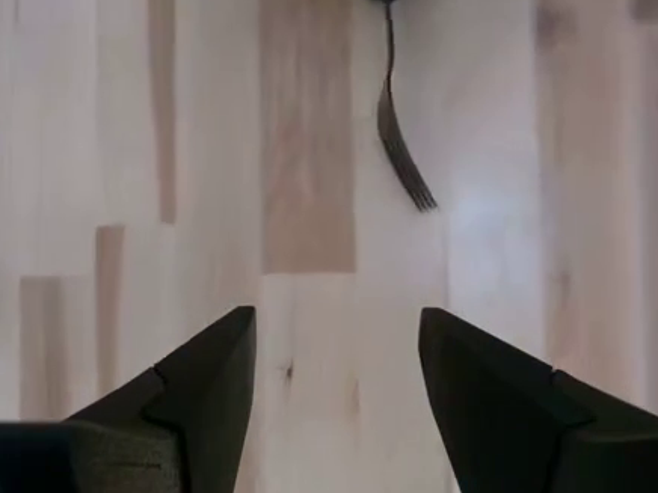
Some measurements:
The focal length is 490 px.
Is the spot at pixel (x=510, y=177) more remote from the camera than the spot at pixel (x=506, y=349)?
[A] No [B] Yes
B
Is the spot at pixel (x=630, y=486) more remote from the camera than the spot at pixel (x=538, y=273)?
[A] No [B] Yes
A
Is the spot at pixel (x=445, y=82) more remote from the camera than the spot at pixel (x=148, y=465)?
[A] Yes [B] No
A
